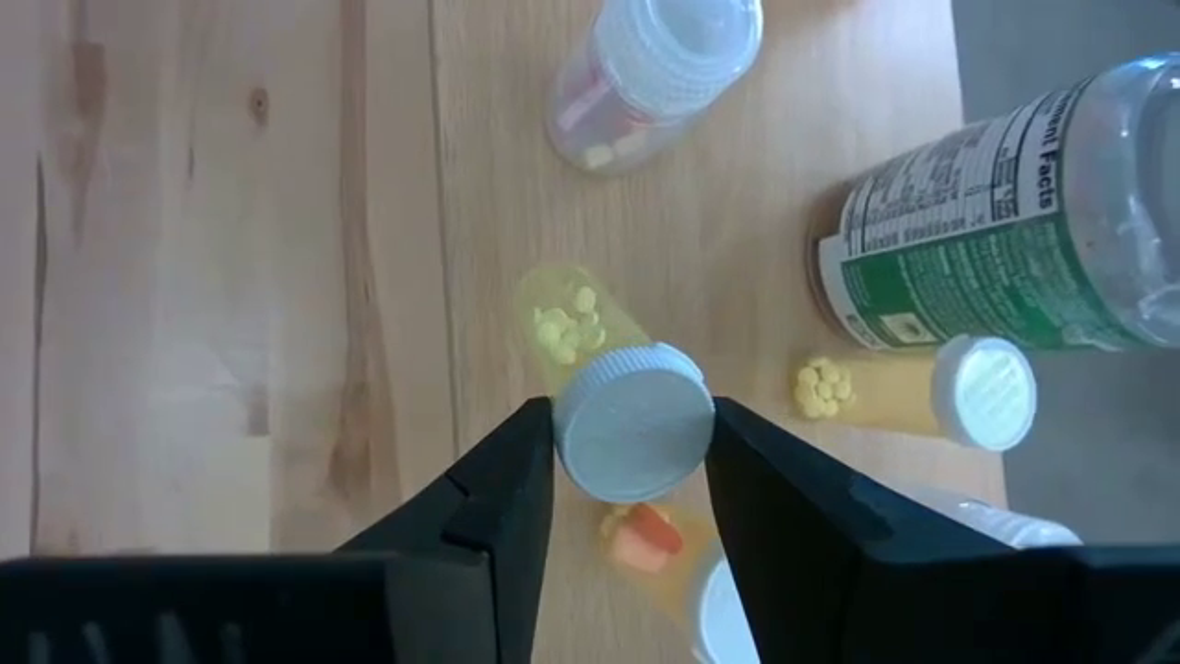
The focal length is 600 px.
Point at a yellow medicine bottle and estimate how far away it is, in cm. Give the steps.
Position in the image: (624, 384)
Endpoints: (552, 396), (684, 355)
Size in the image = √((684 − 552)² + (396 − 355)²) = 138 px
True size ≈ 2.2 cm
Distance = focal length × true size / size in the image = 600 × 2.2 / 138 = 9.6 cm
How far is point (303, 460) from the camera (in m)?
0.27
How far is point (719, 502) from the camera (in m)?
0.10
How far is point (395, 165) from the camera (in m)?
0.30
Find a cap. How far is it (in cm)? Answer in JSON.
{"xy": [710, 598], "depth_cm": 11.8}
